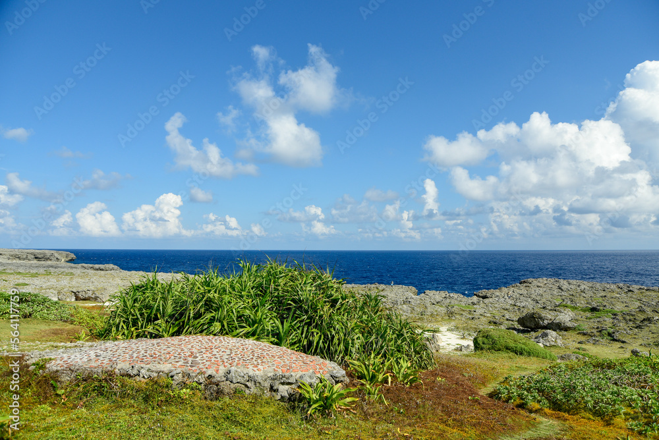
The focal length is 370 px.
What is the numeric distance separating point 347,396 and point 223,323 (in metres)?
3.74

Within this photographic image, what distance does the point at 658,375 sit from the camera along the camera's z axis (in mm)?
7992

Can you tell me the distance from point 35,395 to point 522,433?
813 cm

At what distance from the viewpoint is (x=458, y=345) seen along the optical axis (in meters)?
16.2

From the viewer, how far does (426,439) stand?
583 cm

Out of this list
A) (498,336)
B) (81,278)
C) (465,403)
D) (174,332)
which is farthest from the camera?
(81,278)

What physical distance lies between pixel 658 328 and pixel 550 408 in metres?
19.7

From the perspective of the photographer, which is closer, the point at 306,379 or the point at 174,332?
the point at 306,379

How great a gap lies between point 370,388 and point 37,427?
17.8ft

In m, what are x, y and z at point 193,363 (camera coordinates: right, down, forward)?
(-2.48, 2.61, 6.70)

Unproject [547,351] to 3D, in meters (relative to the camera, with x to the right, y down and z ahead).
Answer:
(8.15, 4.91, 13.73)

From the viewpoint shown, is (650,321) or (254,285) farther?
(650,321)

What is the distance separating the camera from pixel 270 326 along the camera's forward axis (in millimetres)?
9000

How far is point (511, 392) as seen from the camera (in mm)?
8078

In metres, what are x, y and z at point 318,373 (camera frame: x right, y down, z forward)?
(-0.21, 2.94, 7.05)

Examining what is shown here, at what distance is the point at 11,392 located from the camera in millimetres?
5898

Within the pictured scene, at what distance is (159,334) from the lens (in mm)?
8898

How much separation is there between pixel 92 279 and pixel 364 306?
28576 millimetres

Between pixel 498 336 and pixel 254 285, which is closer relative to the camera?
pixel 254 285

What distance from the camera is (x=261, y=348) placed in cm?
770

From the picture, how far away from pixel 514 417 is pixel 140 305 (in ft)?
29.7

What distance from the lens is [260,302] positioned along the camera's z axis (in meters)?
9.70

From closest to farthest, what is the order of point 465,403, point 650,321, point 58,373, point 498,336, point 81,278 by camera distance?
point 58,373, point 465,403, point 498,336, point 650,321, point 81,278
